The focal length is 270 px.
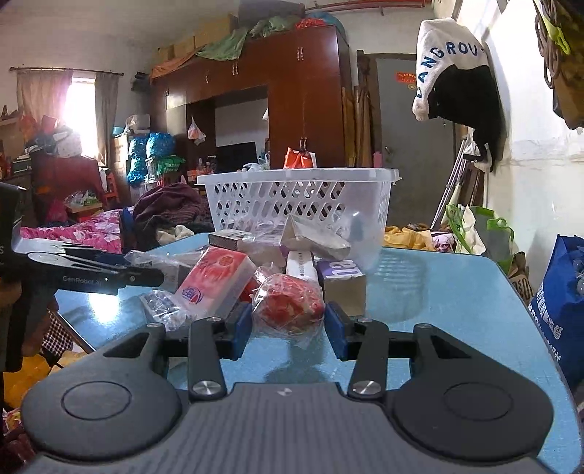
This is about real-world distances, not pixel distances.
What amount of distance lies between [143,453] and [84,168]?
3.500 meters

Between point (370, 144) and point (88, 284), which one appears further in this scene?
point (370, 144)

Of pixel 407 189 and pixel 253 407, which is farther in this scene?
pixel 407 189

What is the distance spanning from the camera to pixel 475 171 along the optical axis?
138.6cm

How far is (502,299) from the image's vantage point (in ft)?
0.753

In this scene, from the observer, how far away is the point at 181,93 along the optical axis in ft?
9.646

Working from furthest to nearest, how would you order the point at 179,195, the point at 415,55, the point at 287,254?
the point at 415,55 → the point at 179,195 → the point at 287,254

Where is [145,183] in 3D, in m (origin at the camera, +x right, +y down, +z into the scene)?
(-1.785, -0.760, 3.004)

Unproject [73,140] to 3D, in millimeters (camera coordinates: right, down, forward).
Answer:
(-2494, -1200, 2254)

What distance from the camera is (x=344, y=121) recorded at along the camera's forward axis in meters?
2.357

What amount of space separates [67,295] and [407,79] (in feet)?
9.873

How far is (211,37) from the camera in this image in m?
2.568

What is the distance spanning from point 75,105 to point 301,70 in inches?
116.76

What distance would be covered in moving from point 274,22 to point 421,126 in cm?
190.9

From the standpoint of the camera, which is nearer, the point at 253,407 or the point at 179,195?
the point at 253,407

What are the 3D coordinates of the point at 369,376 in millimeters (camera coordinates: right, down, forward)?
(20, 33, 61)

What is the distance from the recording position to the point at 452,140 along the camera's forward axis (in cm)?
223.3

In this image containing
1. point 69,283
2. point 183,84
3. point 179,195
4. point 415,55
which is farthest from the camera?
point 183,84

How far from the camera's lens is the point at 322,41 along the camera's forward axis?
84.08 inches

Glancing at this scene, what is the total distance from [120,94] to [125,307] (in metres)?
4.240

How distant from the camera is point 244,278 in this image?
0.738ft

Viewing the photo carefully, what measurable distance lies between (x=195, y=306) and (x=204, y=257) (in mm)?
54

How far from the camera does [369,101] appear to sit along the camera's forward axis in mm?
2541
